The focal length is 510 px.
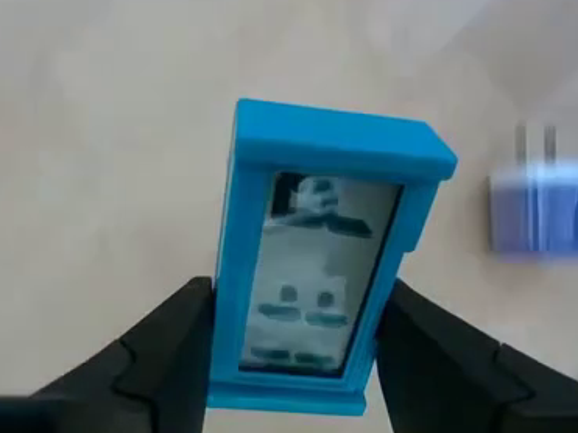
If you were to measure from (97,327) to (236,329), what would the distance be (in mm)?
98

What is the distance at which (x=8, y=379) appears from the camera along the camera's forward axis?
0.17 m

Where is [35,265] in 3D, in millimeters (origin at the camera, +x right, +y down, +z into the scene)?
(-89, 17, 169)

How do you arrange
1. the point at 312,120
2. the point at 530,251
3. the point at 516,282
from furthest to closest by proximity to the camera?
the point at 516,282 > the point at 530,251 > the point at 312,120

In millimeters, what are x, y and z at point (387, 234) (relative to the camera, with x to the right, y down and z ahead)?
(17, 3, 90)

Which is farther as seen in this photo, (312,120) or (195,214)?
(195,214)

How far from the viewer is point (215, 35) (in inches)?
7.48

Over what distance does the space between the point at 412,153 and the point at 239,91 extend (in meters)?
0.12

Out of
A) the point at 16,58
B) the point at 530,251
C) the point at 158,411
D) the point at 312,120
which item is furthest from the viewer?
the point at 530,251

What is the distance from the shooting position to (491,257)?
216 mm

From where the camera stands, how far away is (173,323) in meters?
0.08

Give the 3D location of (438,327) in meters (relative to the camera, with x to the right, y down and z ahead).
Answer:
(0.023, 0.018, 0.082)

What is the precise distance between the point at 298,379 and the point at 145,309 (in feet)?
0.30

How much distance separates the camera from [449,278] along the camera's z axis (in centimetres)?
21.1

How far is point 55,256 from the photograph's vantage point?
0.17 metres

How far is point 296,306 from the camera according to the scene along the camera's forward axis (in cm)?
9.7

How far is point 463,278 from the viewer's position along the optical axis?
0.21 m

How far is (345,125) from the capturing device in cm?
8.7

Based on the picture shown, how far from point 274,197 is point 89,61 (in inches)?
5.03

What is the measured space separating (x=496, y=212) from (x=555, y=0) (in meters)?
0.10

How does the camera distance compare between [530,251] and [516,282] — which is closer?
[530,251]

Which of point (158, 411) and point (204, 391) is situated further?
point (204, 391)

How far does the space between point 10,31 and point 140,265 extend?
0.315 ft
